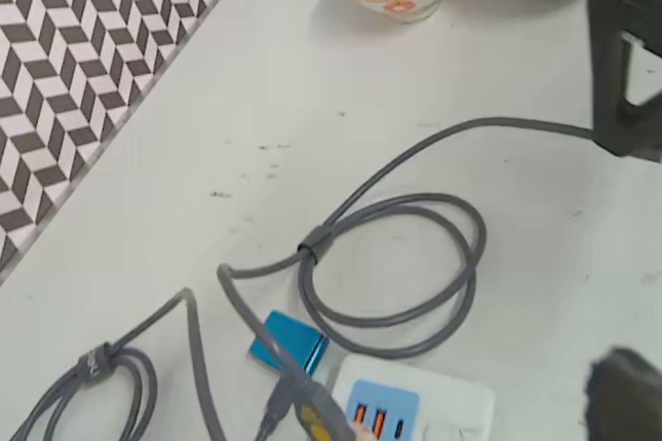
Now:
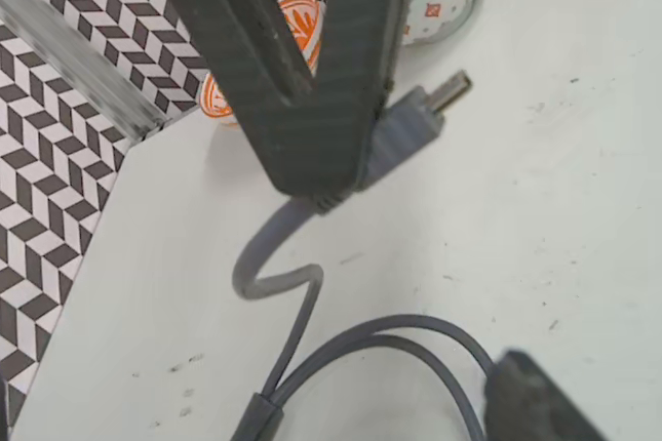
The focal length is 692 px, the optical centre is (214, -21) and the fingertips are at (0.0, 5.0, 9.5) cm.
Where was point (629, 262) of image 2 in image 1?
[649, 197]
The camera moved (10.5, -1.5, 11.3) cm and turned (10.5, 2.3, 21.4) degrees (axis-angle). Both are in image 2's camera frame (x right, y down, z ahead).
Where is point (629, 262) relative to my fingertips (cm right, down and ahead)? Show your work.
In image 1: (649, 197)
Lens distortion: small
Without the rotation = (649, 197) rotated by (-10.5, -2.3, -21.4) degrees = (708, 155)
Shift in y = 155 − 262 = -107 px
Pixels from centre = 155 − (-21) = 176 px
Depth = (focal length × move down − pixels from centre × move ahead) / shift = (692 × (-1.5) − 176 × 11.3) / (-107) = (-1038 − 1988.8) / (-107) = -3026.8 / (-107) = 28.3 cm
Right of the camera ≈ 16.8 cm
Down from the camera ≈ 10.7 cm
From the fingertips = (right, down, depth) − fingertips = (16.8, 10.7, 28.3) − (0.0, 5.0, 9.5) = (16.8, 5.7, 18.8) cm
Is that point where the fingertips would close? no
